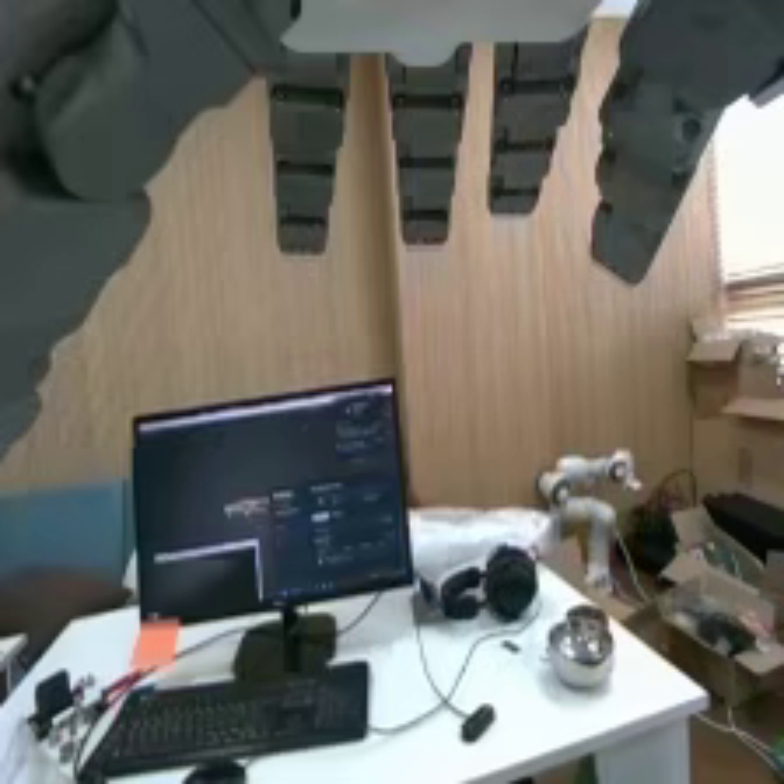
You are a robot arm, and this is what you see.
Q: What's the end-to-end length of the computer monitor seen at (288, 502)?
A: close to 53.0cm
Q: How much jaw opening does the metal bowl seen at (582, 656) require?
A: Something like 9.8cm.
Q: The metal bowl seen at (582, 656) is how far from the camera?
A: Close to 79.4cm.
